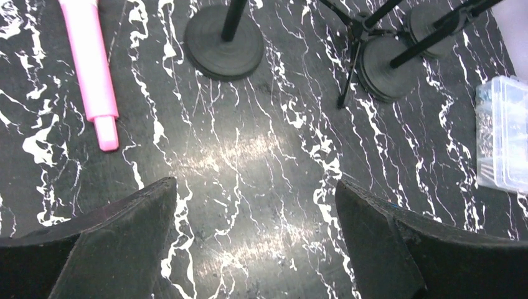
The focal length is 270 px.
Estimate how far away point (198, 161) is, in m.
0.342
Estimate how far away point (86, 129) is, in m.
0.310
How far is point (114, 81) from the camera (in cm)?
32.7
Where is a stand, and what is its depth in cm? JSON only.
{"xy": [222, 37], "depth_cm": 35.2}
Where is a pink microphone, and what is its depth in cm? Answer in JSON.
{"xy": [86, 47], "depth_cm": 29.6}
